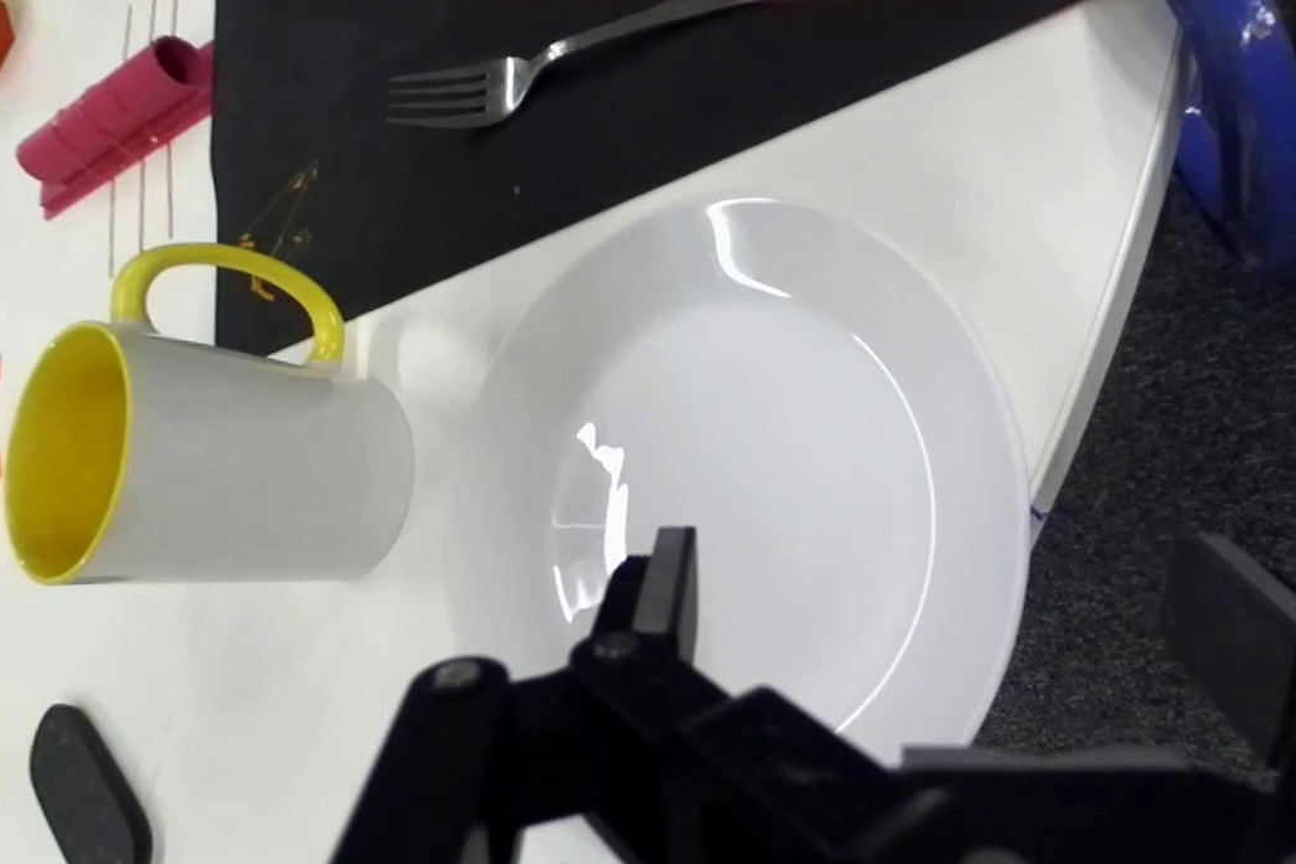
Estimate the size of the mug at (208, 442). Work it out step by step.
True size ≈ 11.6 cm
Edges: (206, 243), (211, 580)
Size in pixels = √((211 - 206)² + (580 - 243)²) = 337 px
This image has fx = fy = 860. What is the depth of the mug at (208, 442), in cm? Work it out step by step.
Distance = focal length × true size / size in pixels = 860 × 11.6 / 337 = 29.6 cm
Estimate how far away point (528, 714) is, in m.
0.11
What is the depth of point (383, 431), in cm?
32.2
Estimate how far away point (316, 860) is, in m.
0.33
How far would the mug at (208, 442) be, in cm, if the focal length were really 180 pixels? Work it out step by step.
Distance = focal length × true size / size in pixels = 180 × 11.6 / 337 = 6.2 cm
